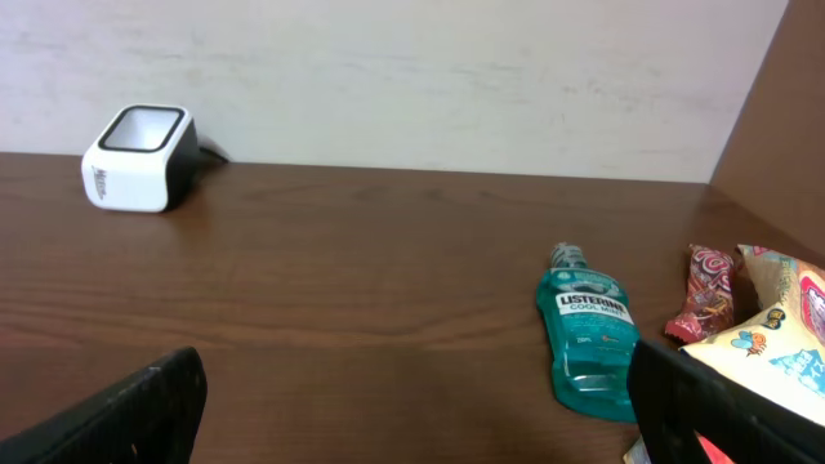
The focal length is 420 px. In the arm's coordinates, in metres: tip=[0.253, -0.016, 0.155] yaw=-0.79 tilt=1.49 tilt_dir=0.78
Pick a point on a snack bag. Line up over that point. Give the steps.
Snack bag: pixel (774, 338)
Where the gripper would land: below the picture
Offset right in the picture ≈ 0.245 m
Offset up in the picture ≈ 0.138 m
Picture right, in the arm's axes = (cos(yaw), sin(yaw)) = (cos(-0.79), sin(-0.79)) = (0.704, -0.710)
Picture up, in the arm's axes = (-sin(yaw), cos(yaw)) = (0.710, 0.704)
Move = offset right × picture right + offset up × picture up = 0.245 × (0.704, -0.710) + 0.138 × (0.710, 0.704) = (0.270, -0.077) m
Target = tip + move = (0.253, -0.016) + (0.270, -0.077) = (0.523, -0.093) m
Distance to move = √(0.270² + (-0.077)²) = 0.281 m
Lined up before moving (within 0.02 m)? 0.281 ≥ 0.02, so no
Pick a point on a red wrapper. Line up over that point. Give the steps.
Red wrapper: pixel (703, 295)
Where the gripper would land: below the picture
Offset right in the picture ≈ 0.281 m
Offset up in the picture ≈ 0.242 m
Picture right, in the arm's axes = (cos(yaw), sin(yaw)) = (cos(-0.79), sin(-0.79)) = (0.704, -0.710)
Picture up, in the arm's axes = (-sin(yaw), cos(yaw)) = (0.710, 0.704)
Move = offset right × picture right + offset up × picture up = 0.281 × (0.704, -0.710) + 0.242 × (0.710, 0.704) = (0.370, -0.029) m
Target = tip + move = (0.253, -0.016) + (0.370, -0.029) = (0.623, -0.045) m
Distance to move = √(0.370² + (-0.029)²) = 0.371 m
Lined up before moving (within 0.02 m)? 0.371 ≥ 0.02, so no
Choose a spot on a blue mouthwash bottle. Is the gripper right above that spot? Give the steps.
Blue mouthwash bottle: pixel (587, 331)
Where the gripper would land: below the picture
Offset right in the picture ≈ 0.138 m
Offset up in the picture ≈ 0.165 m
Picture right, in the arm's axes = (cos(yaw), sin(yaw)) = (cos(-0.79), sin(-0.79)) = (0.704, -0.710)
Picture up, in the arm's axes = (-sin(yaw), cos(yaw)) = (0.710, 0.704)
Move = offset right × picture right + offset up × picture up = 0.138 × (0.704, -0.710) + 0.165 × (0.710, 0.704) = (0.214, 0.018) m
Target = tip + move = (0.253, -0.016) + (0.214, 0.018) = (0.467, 0.002) m
Distance to move = √(0.214² + 0.018²) = 0.215 m
Lined up (within 0.02 m)? 0.215 ≥ 0.02, so no
